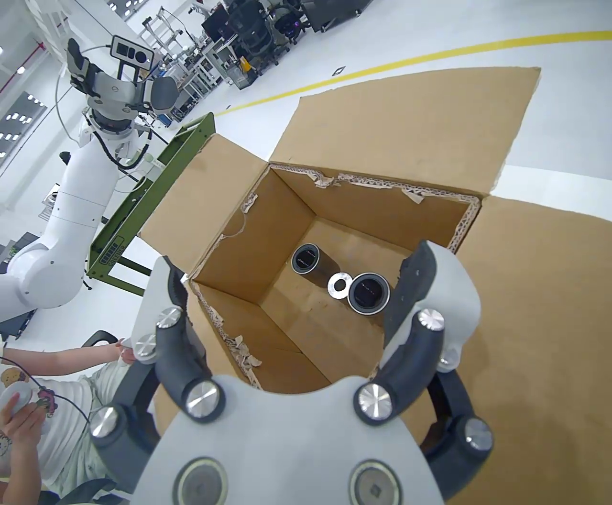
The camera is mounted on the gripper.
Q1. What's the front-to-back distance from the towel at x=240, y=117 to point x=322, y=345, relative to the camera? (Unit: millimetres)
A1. not in view

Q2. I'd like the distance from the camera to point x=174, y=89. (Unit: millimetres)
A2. about 345 millimeters

